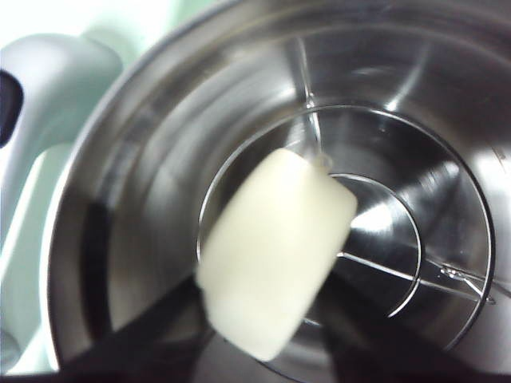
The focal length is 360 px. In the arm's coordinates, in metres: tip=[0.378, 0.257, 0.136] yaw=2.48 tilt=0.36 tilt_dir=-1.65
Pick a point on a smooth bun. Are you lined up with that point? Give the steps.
Smooth bun: at (275, 251)
Spot straight below the gripper: (264, 276)
Offset right in the image ~ 0.008 m
Offset up in the image ~ 0.015 m
Image right, in the arm's axes = (cos(yaw), sin(yaw)) = (cos(2.48), sin(2.48)) = (-0.789, 0.614)
Image up, in the arm's axes = (-sin(yaw), cos(yaw)) = (-0.614, -0.789)
Move = offset right * image right + offset up * image up = 0.008 * (-0.789, 0.614) + 0.015 * (-0.614, -0.789) = (-0.016, -0.007) m
New position = tip + move = (0.378, 0.257) + (-0.016, -0.007) = (0.362, 0.250) m
Length of the move = sqrt((-0.016)**2 + (-0.007)**2) = 0.017 m
Lined up (within 0.02 m)? 0.017 < 0.02, so yes
